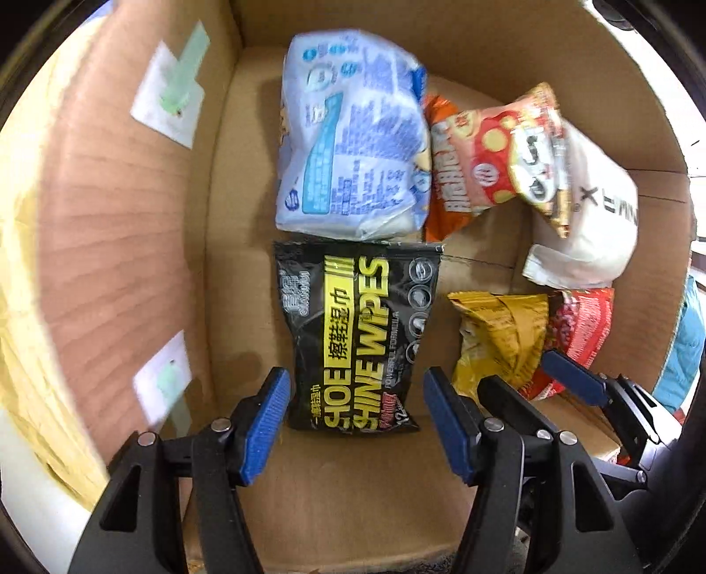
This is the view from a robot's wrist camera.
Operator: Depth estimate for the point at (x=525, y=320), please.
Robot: The camera is separated from the point at (x=525, y=320) by 5.2 in.
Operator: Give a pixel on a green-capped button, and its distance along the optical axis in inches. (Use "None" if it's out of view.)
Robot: None
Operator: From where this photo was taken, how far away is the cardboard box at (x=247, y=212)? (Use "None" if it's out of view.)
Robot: From the look of it, the cardboard box at (x=247, y=212) is 4.9 in from the camera.
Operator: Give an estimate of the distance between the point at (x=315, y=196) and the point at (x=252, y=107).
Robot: Measured in 3D, the distance from the point at (x=315, y=196) to the point at (x=252, y=107) is 3.0 in.
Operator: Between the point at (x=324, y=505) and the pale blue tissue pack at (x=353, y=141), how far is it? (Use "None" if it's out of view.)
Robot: The pale blue tissue pack at (x=353, y=141) and the point at (x=324, y=505) sit about 6.4 in from each other.
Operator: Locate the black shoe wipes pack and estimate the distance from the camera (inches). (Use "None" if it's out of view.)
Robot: (x=358, y=336), 5.2 in
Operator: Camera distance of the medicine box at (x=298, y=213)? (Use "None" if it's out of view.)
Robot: None
